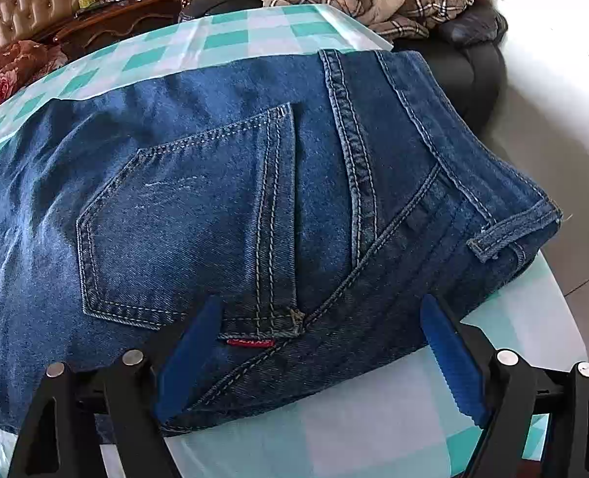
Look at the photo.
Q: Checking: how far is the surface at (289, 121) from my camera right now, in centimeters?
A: Looks like 16.2 centimeters.
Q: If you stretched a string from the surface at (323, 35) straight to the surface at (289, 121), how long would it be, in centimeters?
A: It's about 22.3 centimeters.
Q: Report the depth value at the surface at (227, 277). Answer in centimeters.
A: Roughly 12.6 centimeters from the viewpoint.
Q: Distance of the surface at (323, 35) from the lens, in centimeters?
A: Roughly 29.8 centimeters.
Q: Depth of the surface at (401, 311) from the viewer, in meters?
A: Somewhere near 0.113 meters.
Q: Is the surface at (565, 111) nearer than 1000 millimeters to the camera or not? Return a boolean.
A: True
